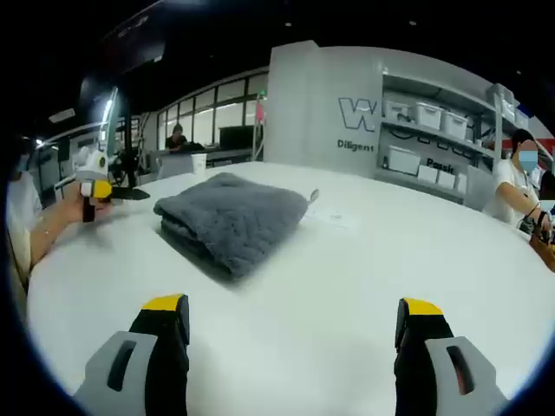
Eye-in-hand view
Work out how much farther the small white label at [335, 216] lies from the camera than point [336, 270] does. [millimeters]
161
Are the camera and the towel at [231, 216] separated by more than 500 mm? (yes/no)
no
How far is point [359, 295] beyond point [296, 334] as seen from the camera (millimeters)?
43
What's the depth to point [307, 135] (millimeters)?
2491
